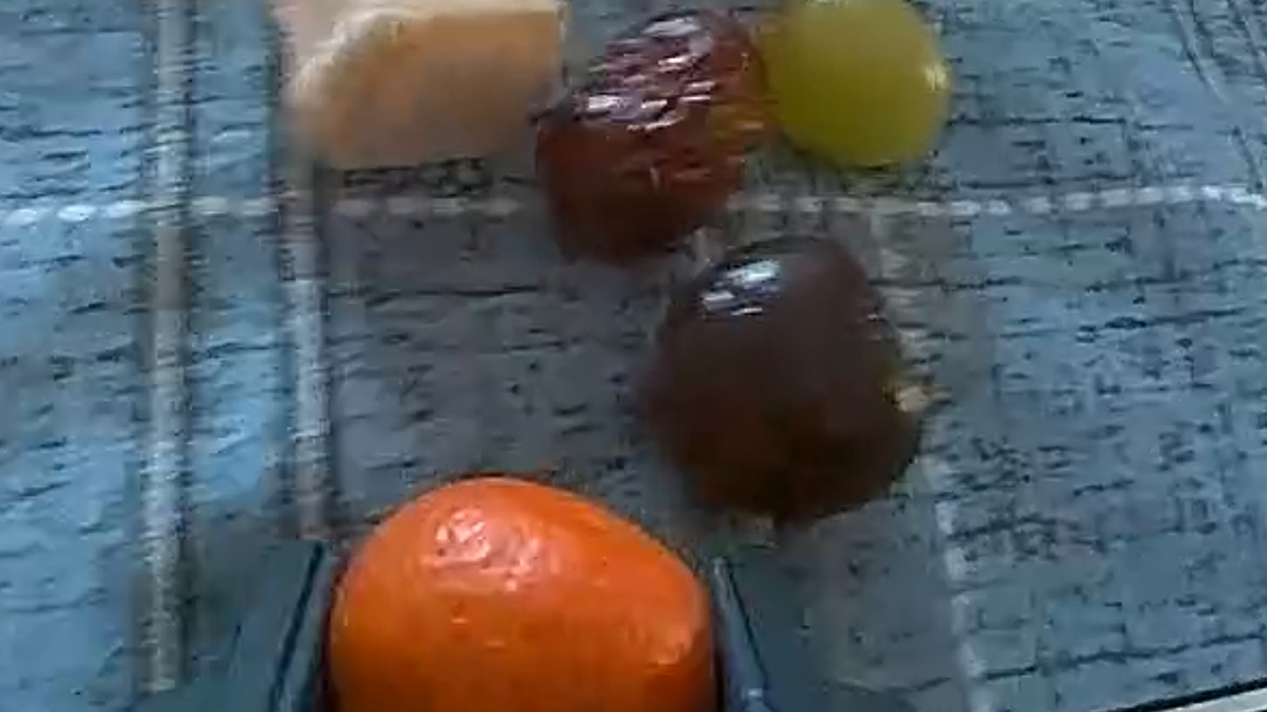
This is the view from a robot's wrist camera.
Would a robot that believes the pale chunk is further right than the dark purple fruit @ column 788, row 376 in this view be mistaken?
Yes.
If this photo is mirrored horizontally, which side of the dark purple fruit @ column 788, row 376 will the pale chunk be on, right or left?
Right.
